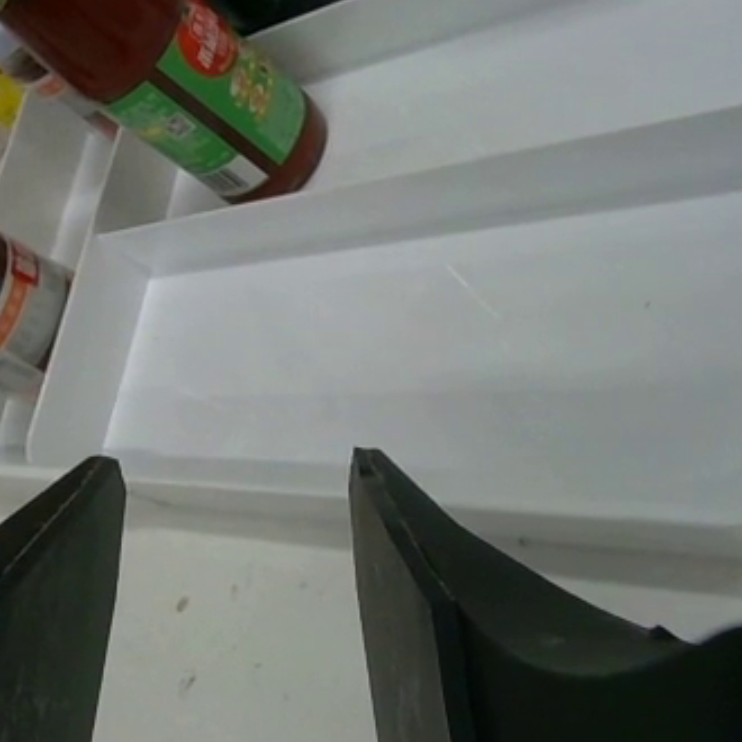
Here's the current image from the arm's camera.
Operator: how far is the white divided tray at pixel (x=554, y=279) off the gripper centerline, left or right, in millimeters?
Robot: right 91
Operator: Distance from the jaw tips to the white divided tray along the approach axis, in millimeters? Leave out the unit.
Robot: 103
